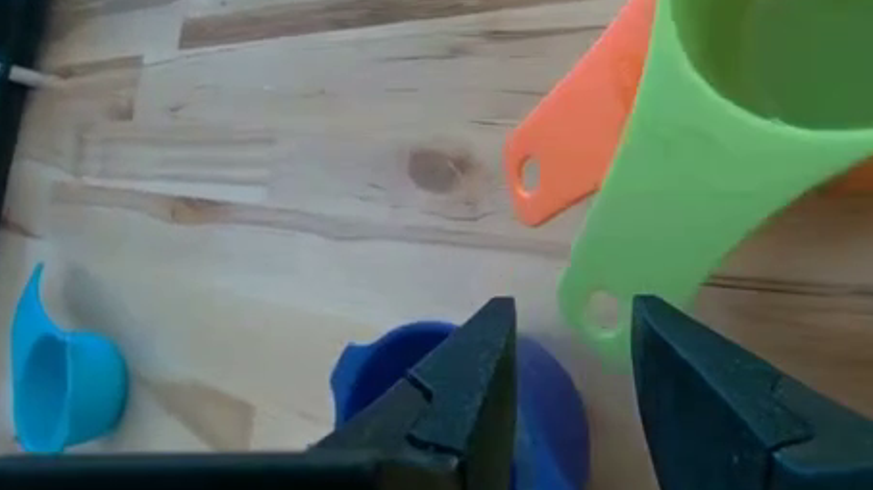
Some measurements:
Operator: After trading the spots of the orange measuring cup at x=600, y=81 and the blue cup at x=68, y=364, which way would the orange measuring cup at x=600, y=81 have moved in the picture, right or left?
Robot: left
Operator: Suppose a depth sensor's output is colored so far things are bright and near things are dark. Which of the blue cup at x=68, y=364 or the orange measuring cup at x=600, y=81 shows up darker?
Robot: the orange measuring cup
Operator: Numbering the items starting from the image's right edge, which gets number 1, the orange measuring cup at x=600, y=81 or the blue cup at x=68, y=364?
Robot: the orange measuring cup
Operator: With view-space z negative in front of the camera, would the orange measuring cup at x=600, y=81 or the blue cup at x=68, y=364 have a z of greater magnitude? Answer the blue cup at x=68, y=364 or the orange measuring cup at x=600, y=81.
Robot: the blue cup
